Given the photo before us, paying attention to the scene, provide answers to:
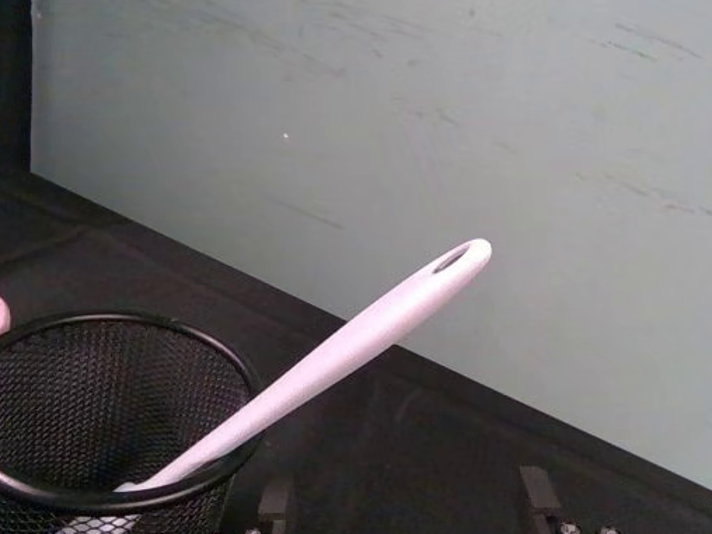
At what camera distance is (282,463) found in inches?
11.81

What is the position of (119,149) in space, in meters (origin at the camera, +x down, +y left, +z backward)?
(-0.178, 0.356, -0.843)

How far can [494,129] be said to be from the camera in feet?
2.159

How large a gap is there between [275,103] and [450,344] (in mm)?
404

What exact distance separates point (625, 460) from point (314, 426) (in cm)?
23.2

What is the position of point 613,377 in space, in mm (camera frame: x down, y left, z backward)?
(145, -337, -708)

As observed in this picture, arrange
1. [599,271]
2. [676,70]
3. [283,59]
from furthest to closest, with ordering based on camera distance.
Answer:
[283,59]
[599,271]
[676,70]

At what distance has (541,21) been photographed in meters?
0.607

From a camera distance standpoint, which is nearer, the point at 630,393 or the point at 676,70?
the point at 676,70

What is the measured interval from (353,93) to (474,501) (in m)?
0.528

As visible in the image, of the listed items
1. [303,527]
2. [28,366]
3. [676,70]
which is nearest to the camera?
[28,366]

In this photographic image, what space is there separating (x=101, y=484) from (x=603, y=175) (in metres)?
0.601

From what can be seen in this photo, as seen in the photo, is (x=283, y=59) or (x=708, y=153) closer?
(x=708, y=153)

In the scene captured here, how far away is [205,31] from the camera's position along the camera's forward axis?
73.8 cm

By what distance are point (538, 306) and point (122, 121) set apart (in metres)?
0.649

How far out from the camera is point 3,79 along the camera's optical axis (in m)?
0.803

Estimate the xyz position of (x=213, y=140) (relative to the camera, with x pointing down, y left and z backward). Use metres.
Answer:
(-0.177, 0.199, -0.785)

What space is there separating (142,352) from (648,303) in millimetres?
633

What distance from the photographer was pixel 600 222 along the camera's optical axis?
0.652m

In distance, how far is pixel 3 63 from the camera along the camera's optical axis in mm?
794

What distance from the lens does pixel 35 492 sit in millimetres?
130

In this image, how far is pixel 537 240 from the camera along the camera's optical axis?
682 mm
